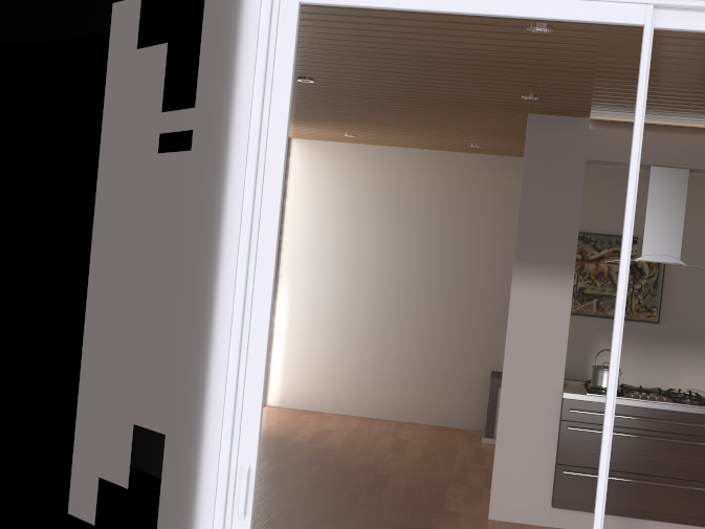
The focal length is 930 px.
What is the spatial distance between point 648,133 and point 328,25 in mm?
2770

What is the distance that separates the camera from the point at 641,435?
19.3 ft

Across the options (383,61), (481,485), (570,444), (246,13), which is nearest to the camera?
(246,13)

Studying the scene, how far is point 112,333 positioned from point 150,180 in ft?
1.59

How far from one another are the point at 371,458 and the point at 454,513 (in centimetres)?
146

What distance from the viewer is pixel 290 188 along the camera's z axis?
9.35 metres

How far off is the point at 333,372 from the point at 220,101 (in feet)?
21.9

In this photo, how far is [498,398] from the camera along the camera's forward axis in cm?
852

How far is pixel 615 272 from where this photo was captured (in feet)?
28.9

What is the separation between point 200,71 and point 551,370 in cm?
389

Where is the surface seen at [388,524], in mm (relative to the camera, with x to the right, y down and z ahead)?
(225, 1637, 5857)

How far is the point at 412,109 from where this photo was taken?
6432 millimetres

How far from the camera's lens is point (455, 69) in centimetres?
481

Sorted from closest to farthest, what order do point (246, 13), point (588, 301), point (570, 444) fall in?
point (246, 13), point (570, 444), point (588, 301)

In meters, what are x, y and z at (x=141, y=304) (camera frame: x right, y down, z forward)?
(-0.64, 0.12, 2.88)

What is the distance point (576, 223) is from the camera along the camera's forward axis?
6.02 meters

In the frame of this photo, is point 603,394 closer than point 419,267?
Yes

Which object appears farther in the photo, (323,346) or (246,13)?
(323,346)

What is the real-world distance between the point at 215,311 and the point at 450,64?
2352 mm

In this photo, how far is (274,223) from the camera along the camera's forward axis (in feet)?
9.32

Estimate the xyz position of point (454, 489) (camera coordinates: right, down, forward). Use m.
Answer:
(0.75, 1.66, 6.81)

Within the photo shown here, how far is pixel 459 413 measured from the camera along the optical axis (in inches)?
358
